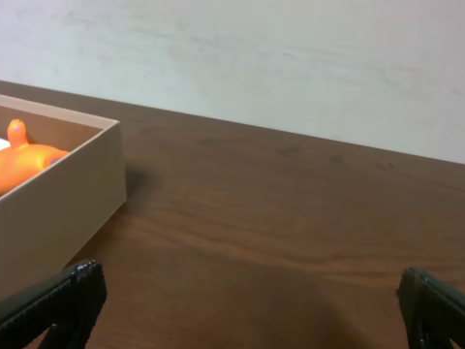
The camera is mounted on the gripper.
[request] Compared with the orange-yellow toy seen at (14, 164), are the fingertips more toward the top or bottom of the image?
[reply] The fingertips are nearer the bottom of the image than the orange-yellow toy seen at (14, 164).
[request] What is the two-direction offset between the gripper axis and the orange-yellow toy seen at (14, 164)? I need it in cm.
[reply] It's 20.4 centimeters left and 3.3 centimeters down in the gripper's frame.
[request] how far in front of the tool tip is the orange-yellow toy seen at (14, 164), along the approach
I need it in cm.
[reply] It's 17.4 centimeters.
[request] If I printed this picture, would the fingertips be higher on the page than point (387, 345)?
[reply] Yes.
